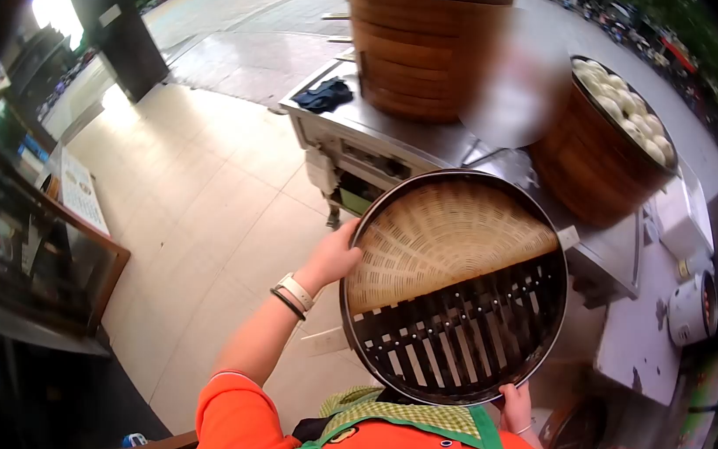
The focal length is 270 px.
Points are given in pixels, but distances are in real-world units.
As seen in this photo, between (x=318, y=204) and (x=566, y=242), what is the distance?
1.292 meters

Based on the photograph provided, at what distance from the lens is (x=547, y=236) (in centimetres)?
39.9

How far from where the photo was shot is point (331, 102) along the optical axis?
28.53 inches

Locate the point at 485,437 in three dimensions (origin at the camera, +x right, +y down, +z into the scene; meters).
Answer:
(0.130, 0.220, 0.190)

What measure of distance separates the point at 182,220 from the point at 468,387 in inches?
74.37

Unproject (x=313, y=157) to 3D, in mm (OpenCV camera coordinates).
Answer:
(-159, -230, 900)

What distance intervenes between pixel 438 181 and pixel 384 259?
18.2 cm

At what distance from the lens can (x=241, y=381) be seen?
0.249 m

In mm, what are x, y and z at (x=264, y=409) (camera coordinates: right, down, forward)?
(-105, 197, 226)

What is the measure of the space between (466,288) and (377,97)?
56.2 centimetres

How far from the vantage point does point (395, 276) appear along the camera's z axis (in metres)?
0.424

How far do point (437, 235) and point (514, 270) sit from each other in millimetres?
165

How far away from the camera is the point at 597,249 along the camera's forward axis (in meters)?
0.485

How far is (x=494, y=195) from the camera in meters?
0.465

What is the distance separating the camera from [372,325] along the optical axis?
441mm

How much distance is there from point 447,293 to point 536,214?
0.231 meters

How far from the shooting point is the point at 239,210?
1.554 m

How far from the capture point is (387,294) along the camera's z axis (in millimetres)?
414
